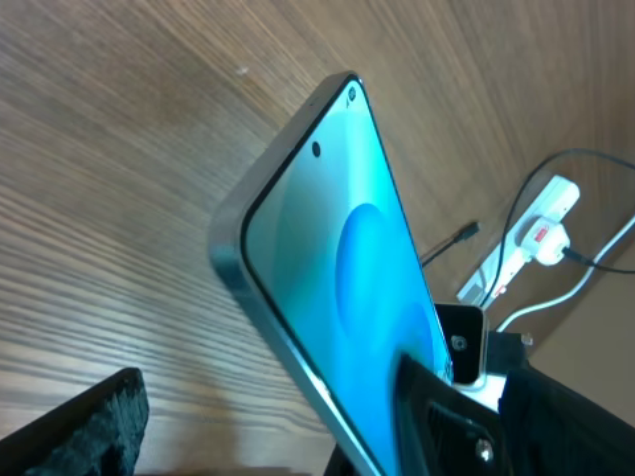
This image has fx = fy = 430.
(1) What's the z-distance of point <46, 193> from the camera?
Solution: Its depth is about 24.3cm.
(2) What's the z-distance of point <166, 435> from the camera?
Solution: Its depth is about 40.0cm.
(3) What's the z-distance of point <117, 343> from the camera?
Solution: Its depth is about 31.8cm.
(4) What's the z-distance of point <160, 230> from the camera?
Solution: Its depth is about 29.0cm.
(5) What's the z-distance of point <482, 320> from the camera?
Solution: Its depth is about 21.5cm.
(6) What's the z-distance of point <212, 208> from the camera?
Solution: Its depth is about 30.1cm.
